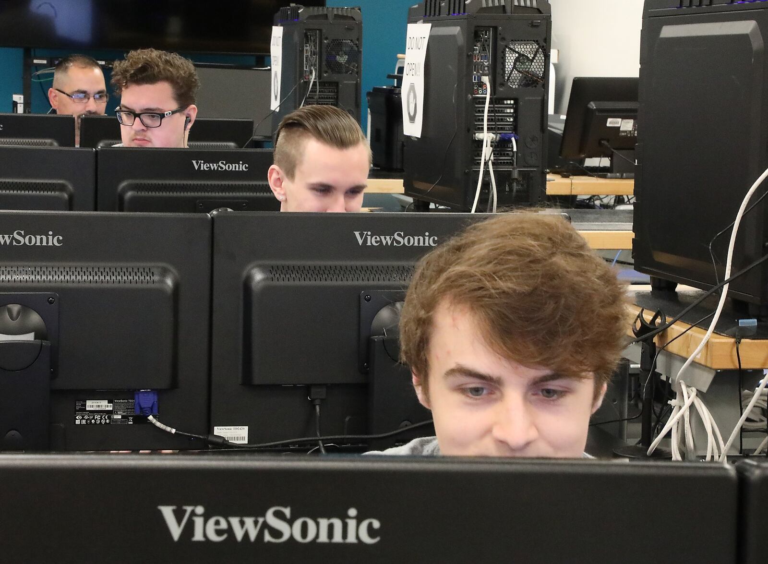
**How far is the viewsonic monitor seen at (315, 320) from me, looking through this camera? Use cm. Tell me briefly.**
Somewhere near 219 cm.

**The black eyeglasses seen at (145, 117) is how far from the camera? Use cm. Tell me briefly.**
365 cm from the camera.

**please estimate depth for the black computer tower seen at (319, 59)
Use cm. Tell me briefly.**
432 cm, roughly.

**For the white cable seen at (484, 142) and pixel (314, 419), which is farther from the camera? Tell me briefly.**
The white cable seen at (484, 142) is the farther one.

